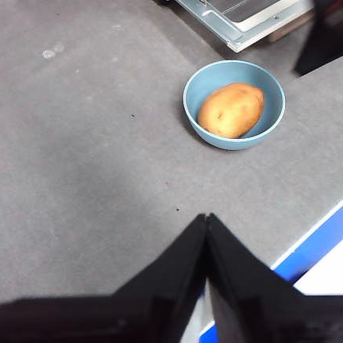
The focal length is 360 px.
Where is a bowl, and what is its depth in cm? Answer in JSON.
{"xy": [233, 143], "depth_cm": 41.3}
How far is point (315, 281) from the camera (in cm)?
37.9
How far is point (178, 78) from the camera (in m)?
0.51
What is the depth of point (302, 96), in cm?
49.9
